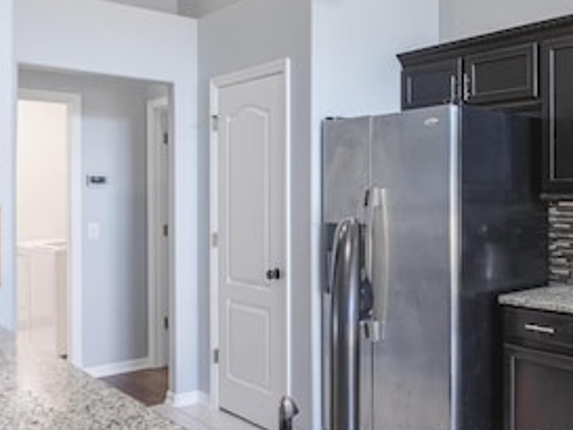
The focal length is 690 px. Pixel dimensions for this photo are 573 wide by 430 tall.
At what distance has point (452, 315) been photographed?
2.96m

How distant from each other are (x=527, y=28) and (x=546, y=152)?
61 centimetres

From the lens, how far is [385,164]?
3.28 metres

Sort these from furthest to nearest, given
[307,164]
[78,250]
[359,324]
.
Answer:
[78,250] > [307,164] > [359,324]

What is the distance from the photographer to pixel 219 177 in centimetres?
449

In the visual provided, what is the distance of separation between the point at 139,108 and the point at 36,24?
1570mm

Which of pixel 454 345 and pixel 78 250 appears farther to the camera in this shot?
pixel 78 250

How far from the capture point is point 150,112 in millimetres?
5696

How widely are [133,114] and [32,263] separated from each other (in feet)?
5.02

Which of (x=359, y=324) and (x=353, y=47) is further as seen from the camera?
(x=353, y=47)

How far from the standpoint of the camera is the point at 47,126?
22.8 feet

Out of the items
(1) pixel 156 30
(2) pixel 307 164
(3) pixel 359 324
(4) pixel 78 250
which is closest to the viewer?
(3) pixel 359 324

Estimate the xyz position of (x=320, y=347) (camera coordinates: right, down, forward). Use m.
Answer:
(0.19, 0.70, 3.75)

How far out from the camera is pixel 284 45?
12.7ft

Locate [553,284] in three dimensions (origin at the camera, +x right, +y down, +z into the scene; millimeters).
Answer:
(1359, 358, 3354)

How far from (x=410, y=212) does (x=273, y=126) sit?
45.2 inches

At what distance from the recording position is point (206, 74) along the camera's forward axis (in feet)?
15.1

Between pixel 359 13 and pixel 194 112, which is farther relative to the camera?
pixel 194 112

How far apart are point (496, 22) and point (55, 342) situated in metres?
4.29

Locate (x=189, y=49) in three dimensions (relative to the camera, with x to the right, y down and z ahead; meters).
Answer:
(-0.59, -1.07, 4.67)

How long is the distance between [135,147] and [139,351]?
1.62 metres

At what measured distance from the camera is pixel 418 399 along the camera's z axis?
10.4 ft

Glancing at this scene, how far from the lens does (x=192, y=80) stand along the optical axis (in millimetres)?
4684
